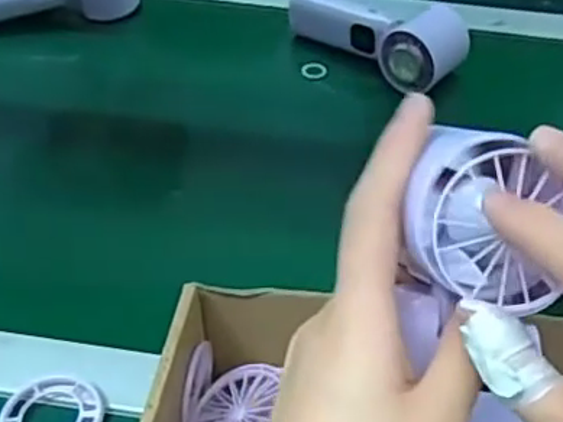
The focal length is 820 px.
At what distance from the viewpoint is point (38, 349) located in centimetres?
48.3

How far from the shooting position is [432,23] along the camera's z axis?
660 millimetres

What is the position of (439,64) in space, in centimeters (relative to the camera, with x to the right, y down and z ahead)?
(12.6, -11.4, 65.2)

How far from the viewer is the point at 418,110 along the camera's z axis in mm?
271

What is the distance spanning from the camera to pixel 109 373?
46.2 cm

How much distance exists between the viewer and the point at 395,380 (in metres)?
0.250

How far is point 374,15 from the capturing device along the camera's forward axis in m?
0.690

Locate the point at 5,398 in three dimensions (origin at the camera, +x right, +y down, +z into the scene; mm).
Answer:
(-149, 104, 456)

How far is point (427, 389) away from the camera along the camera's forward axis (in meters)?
0.253

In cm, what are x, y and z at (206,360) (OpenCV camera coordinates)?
(-3.8, 7.8, 42.4)

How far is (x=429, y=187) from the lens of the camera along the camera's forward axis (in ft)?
0.850

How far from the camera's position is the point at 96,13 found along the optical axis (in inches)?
30.82
